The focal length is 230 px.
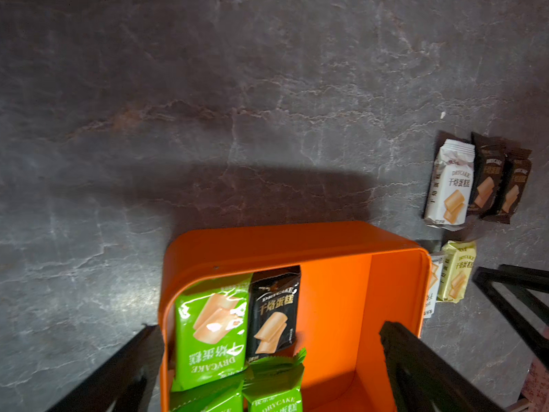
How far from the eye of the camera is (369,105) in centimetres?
19.5

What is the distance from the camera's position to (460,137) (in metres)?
0.249

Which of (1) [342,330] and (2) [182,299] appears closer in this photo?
(2) [182,299]

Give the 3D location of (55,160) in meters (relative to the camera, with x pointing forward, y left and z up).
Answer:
(0.124, 0.118, 0.023)

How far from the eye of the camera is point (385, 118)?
0.205 meters

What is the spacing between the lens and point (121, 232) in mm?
143

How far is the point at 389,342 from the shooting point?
91 millimetres

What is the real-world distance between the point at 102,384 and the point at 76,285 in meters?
0.104

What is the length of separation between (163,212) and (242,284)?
67 millimetres

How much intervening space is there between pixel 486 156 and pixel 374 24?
18.4 cm

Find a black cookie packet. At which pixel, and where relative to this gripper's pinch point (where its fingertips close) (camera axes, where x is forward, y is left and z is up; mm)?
(276, 314), offset (79, -2, -26)

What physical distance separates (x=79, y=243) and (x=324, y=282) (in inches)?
7.21

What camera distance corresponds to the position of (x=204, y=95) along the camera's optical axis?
0.145m

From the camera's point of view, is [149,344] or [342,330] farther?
[342,330]

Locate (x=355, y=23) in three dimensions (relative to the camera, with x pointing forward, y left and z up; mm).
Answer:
(175, -62, 130)

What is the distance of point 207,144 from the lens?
0.499 ft

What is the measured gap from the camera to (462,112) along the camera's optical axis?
24.2 centimetres

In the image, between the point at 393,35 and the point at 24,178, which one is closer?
the point at 24,178
